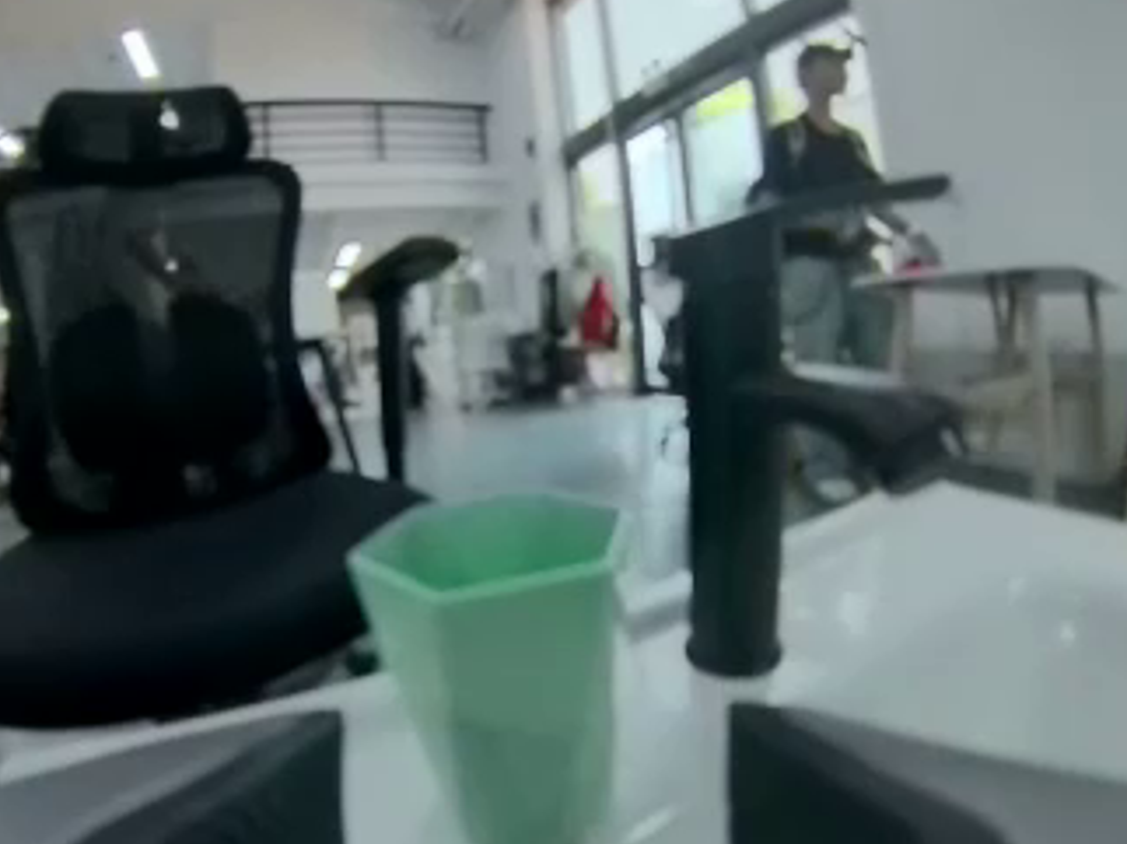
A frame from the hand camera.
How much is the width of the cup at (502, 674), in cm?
That'd be about 5.3 cm.

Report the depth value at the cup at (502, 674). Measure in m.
0.109 m from the camera.

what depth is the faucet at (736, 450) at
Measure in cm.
Depth: 17.7 cm.

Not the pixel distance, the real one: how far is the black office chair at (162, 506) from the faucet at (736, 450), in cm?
~76.9 cm

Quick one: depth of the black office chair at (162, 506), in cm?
65.8 cm.

